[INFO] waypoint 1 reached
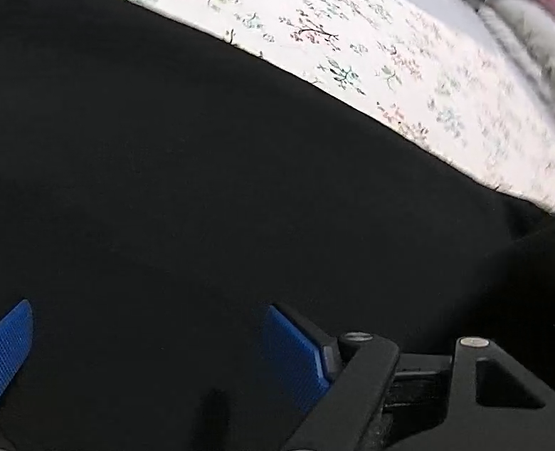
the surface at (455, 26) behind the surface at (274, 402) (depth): 54 centimeters.
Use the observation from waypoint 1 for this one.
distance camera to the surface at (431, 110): 42 centimeters.
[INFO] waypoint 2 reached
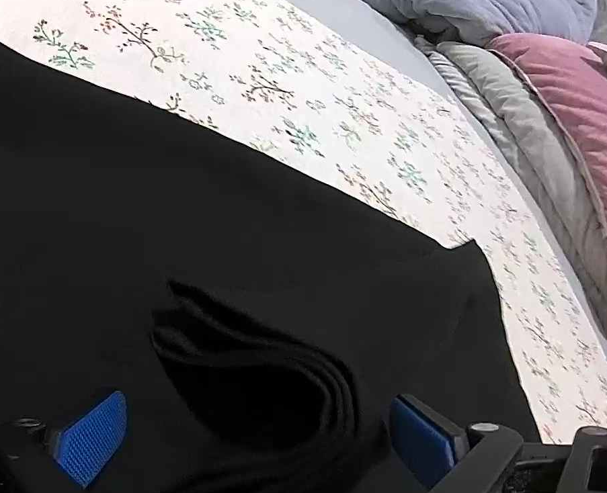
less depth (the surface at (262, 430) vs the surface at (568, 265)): The surface at (262, 430).
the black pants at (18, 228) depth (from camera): 15 centimeters.
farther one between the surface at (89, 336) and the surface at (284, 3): The surface at (284, 3).
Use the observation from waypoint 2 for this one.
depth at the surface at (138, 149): 21 centimeters.
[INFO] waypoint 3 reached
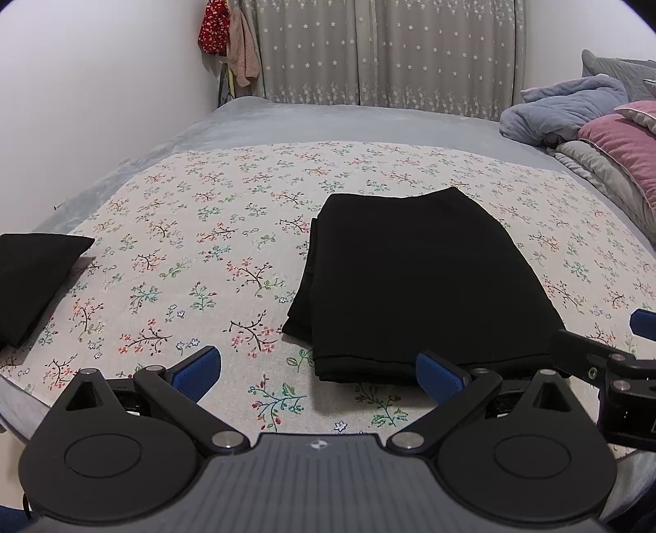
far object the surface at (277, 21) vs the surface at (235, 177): The surface at (277, 21).
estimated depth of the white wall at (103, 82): 100 centimeters.
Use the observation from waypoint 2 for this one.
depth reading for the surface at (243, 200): 23 centimeters.
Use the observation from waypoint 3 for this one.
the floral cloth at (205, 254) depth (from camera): 36 centimeters.
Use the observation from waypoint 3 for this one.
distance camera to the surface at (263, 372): 22 centimeters.
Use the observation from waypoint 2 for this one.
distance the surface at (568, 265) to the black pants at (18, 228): 65 centimeters.
